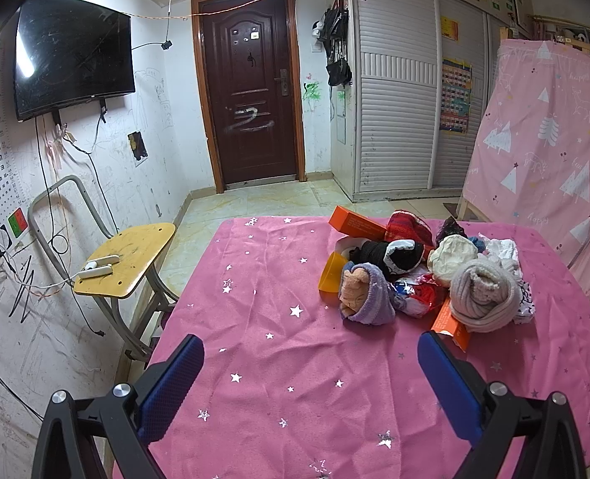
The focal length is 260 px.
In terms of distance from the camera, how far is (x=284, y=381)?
0.593 ft

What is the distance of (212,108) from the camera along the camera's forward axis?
209.1 centimetres

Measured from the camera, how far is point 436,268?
0.742 ft

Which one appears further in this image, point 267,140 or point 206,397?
point 267,140

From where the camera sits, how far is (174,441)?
0.14 m

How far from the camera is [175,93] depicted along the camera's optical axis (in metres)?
1.89

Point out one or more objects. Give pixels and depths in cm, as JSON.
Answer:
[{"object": "pink star-printed tablecloth", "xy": [290, 354], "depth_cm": 20.2}, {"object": "crumpled red-and-white foil wrapper", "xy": [417, 294], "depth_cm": 21.2}, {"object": "flat orange cardboard box", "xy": [450, 327], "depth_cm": 18.3}, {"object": "orange plastic cup", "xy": [330, 275], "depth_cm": 25.3}, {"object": "rolled purple sock", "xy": [366, 297], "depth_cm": 20.9}, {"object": "rolled grey ribbed sock", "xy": [481, 297], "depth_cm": 15.6}]

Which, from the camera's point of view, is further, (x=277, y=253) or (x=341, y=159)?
(x=341, y=159)

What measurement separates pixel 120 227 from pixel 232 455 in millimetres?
1351

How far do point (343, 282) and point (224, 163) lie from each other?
243.8 centimetres

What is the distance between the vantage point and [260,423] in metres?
0.15

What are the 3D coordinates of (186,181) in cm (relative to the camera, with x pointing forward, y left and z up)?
(238.5, 109.1, 59.8)

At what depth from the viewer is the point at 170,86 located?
6.028 ft

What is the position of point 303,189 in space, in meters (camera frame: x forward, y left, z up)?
(2.373, -0.073, 0.464)

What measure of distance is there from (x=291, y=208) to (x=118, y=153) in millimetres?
1365

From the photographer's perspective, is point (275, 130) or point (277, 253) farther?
point (275, 130)

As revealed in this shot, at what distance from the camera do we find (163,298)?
3.270ft

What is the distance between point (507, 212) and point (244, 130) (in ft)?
7.33
